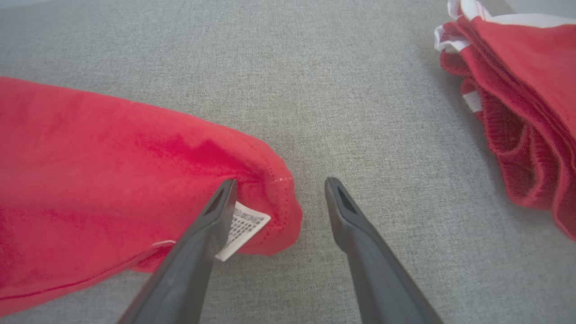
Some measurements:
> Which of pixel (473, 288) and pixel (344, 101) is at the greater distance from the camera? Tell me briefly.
Seen from the camera, of pixel (473, 288) and pixel (344, 101) the further one is pixel (344, 101).
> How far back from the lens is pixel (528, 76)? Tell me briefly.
Pixel (528, 76) sits 4.3 inches from the camera.
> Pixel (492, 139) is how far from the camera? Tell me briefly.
Pixel (492, 139) is at a depth of 5.4 inches.
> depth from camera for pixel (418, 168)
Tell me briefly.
Pixel (418, 168) has a depth from the camera of 5.5 inches.
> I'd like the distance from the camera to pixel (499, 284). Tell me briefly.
Pixel (499, 284) is at a depth of 4.7 inches.
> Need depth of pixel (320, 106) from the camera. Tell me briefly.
Measured from the camera, pixel (320, 106) is 6.1 inches away.
